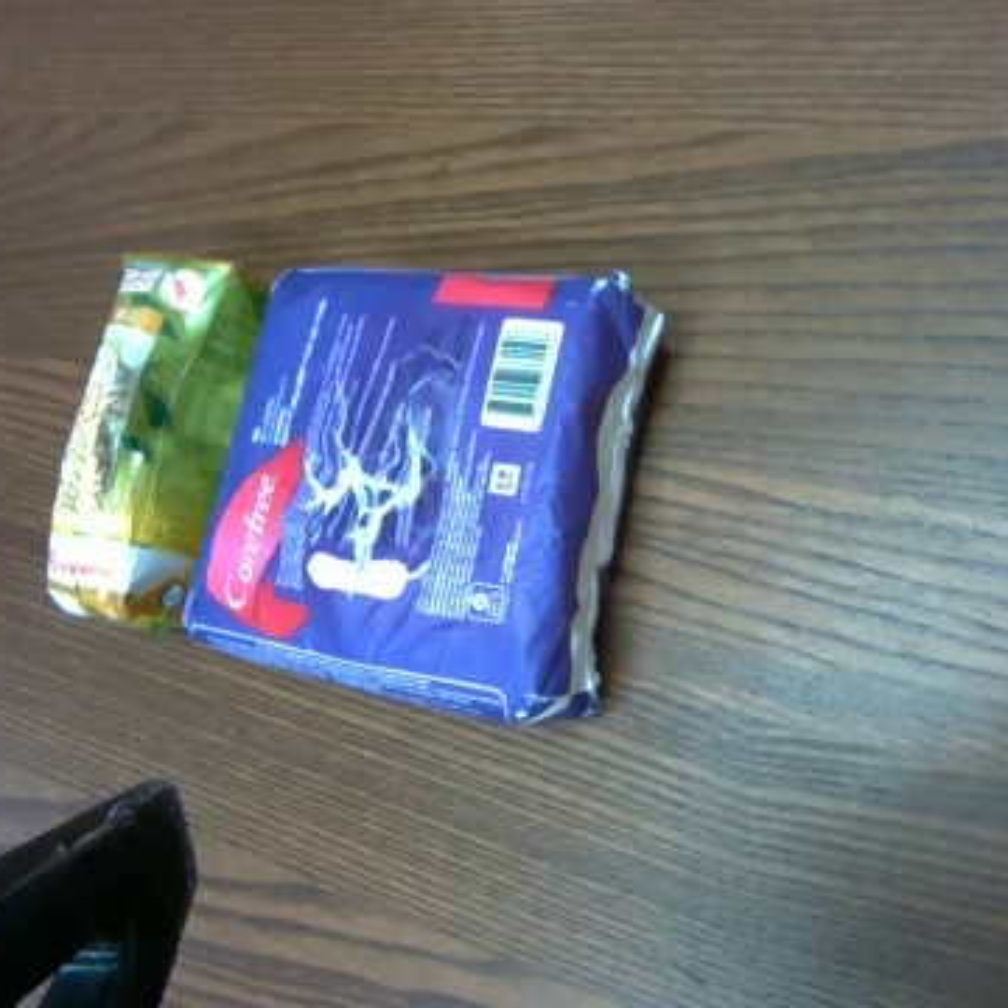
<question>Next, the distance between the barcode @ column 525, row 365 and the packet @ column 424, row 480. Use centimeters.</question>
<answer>about 4.3 centimeters</answer>
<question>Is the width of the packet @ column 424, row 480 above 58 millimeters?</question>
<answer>yep</answer>
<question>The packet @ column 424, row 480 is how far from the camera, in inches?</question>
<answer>about 10.1 inches</answer>
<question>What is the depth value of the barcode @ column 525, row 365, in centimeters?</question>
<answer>about 25.8 centimeters</answer>
